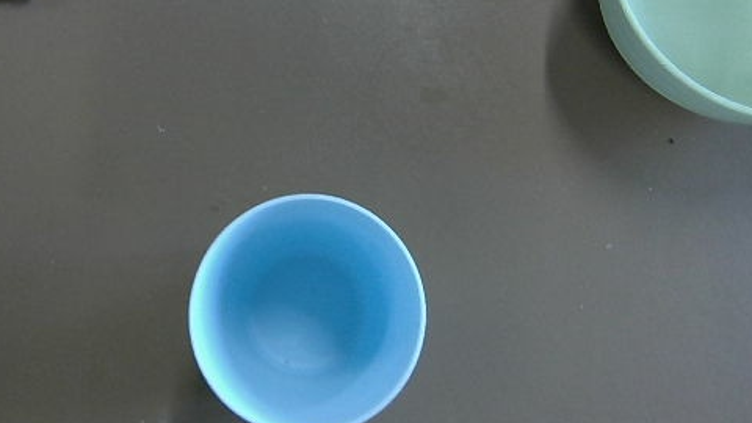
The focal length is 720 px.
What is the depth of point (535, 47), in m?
0.34
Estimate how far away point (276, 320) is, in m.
0.32
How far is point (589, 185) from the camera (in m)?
0.33
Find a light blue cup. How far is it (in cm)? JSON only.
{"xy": [309, 300], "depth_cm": 31.7}
